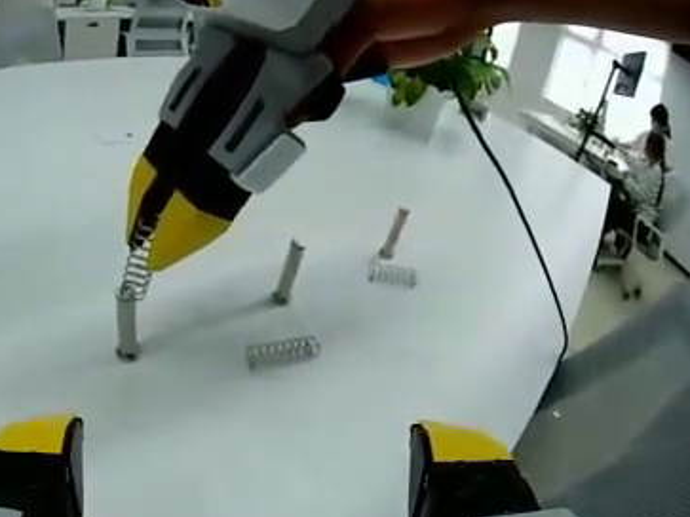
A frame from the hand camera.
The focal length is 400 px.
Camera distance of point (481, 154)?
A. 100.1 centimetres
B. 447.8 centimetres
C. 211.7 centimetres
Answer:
A. 100.1 centimetres
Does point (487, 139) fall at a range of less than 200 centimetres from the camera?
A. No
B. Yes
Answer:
B. Yes
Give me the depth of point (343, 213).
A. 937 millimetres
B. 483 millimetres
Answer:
B. 483 millimetres
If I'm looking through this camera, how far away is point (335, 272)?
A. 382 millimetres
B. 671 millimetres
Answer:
A. 382 millimetres
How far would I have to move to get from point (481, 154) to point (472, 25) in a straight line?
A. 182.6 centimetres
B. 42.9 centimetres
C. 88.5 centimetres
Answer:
C. 88.5 centimetres
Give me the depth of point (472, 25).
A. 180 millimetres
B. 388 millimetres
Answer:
A. 180 millimetres
